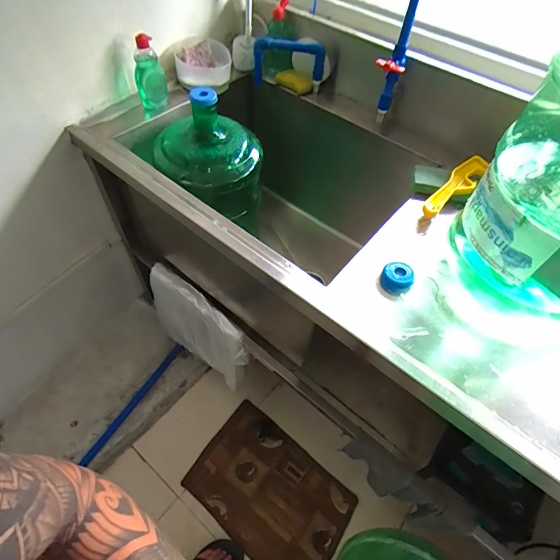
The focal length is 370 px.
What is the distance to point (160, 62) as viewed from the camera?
2.744 ft

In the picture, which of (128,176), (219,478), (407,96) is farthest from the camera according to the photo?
(219,478)

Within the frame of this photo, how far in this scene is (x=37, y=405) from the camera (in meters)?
1.117

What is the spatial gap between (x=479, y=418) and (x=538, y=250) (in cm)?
23.9

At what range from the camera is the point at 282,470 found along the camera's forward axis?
3.843ft

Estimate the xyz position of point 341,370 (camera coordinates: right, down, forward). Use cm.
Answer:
(23.7, 34.8, 139.8)

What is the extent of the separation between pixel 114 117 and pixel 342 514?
126.4 cm

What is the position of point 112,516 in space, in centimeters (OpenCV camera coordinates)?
(-15.2, 21.5, 33.3)

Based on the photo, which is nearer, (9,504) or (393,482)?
(9,504)

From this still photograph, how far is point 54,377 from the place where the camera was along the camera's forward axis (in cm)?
114.7

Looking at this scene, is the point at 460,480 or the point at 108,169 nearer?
the point at 108,169

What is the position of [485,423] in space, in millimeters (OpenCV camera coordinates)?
(278, 195, 497)

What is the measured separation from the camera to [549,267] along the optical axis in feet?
1.692

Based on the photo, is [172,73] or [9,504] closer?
[9,504]

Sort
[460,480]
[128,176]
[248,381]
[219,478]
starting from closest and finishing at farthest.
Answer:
[128,176] → [460,480] → [219,478] → [248,381]

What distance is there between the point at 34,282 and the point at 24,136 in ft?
1.282

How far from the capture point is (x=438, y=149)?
104.2 centimetres

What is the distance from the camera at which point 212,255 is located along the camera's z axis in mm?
1276

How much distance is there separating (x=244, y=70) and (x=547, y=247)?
899 mm

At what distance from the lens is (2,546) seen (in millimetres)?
234

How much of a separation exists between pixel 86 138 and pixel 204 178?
249mm

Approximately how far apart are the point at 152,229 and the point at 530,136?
1032 millimetres

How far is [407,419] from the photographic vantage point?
124.7cm
